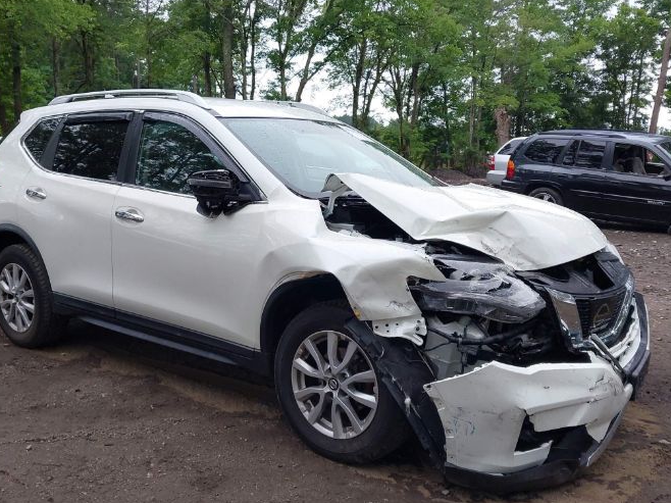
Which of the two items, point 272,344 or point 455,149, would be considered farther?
point 455,149

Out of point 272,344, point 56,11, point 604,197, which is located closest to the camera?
point 272,344

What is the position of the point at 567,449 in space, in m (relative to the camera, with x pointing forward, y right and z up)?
(2.92, 1.00, -0.86)

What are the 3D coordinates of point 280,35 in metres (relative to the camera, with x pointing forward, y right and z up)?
(26.84, -2.20, 8.69)

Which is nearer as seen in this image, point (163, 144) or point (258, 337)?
point (258, 337)

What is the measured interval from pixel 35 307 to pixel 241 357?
2.10 metres

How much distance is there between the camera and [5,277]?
5.12m

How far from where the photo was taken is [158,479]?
325 cm

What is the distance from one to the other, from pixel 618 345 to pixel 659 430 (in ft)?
3.04

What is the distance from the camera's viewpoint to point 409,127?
33230 millimetres

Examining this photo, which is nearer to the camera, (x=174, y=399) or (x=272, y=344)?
(x=272, y=344)

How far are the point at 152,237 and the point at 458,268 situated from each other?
75.4 inches

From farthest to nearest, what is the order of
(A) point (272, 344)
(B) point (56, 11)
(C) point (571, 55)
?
(C) point (571, 55), (B) point (56, 11), (A) point (272, 344)

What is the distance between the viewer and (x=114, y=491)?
313 centimetres

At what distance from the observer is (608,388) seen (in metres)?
2.94

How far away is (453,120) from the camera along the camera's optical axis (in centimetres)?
3989

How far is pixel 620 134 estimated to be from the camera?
482 inches

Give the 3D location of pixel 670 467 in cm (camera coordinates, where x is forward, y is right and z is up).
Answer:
(347, 172, -111)

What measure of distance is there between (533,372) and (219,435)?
6.02 feet

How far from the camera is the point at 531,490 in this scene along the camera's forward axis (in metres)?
3.14

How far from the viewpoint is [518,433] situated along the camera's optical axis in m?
2.81

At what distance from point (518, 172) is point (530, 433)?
10776mm

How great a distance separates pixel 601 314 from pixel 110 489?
2.49 metres
